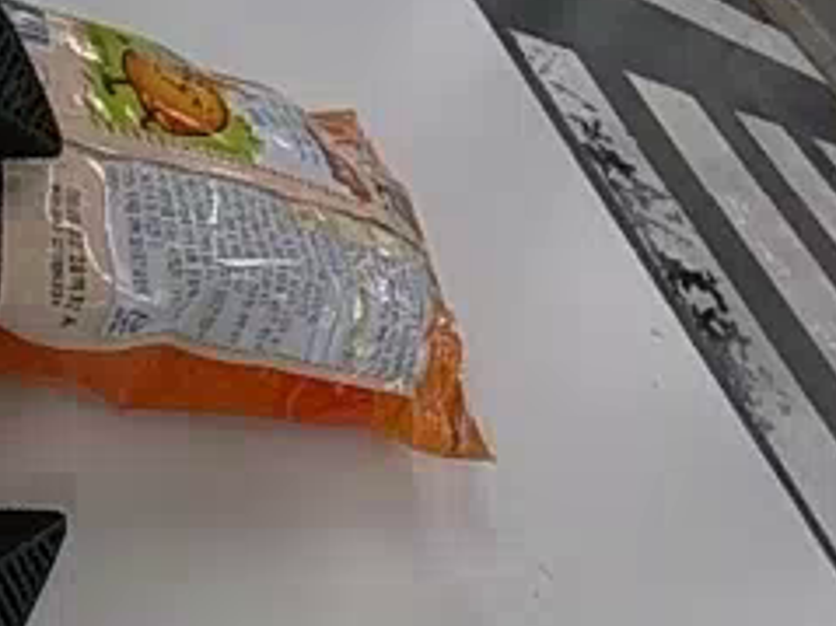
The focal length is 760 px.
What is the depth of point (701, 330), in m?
2.206
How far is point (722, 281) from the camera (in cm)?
248.1
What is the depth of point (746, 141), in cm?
353.4
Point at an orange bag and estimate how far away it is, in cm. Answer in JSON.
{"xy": [183, 271], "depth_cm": 19.5}
